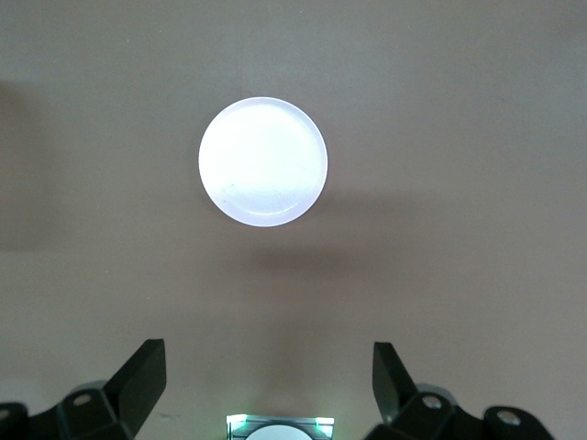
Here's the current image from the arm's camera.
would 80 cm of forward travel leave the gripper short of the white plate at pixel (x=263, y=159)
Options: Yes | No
No
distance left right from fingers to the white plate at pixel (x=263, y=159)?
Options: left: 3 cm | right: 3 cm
left: 3 cm
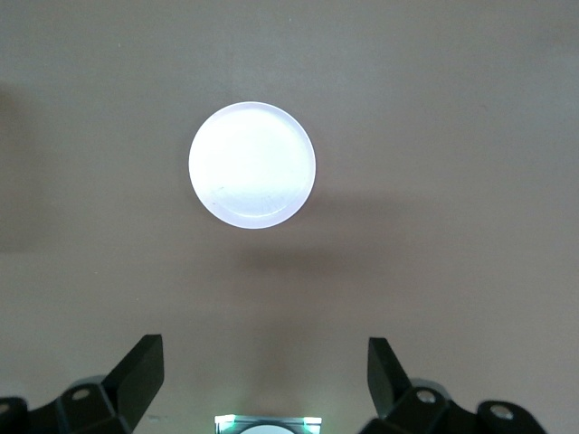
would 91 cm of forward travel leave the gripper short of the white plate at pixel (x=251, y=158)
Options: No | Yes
No
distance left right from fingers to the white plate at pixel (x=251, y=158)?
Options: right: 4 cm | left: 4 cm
left: 4 cm
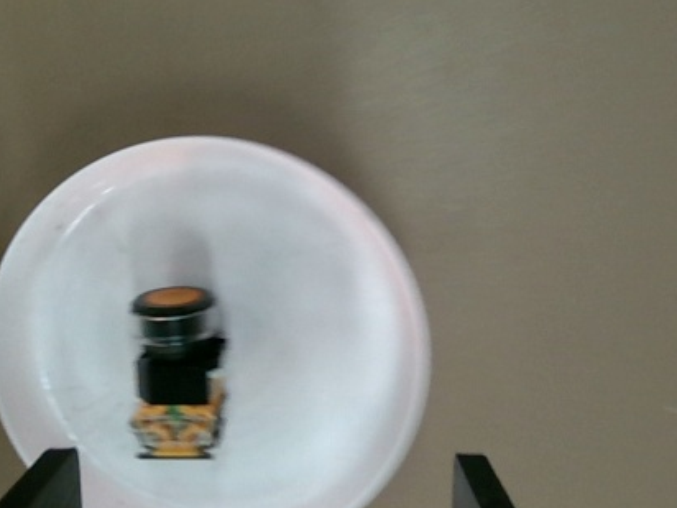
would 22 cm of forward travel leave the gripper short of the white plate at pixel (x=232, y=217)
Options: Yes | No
No
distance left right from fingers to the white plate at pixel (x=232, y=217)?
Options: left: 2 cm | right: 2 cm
left: 2 cm
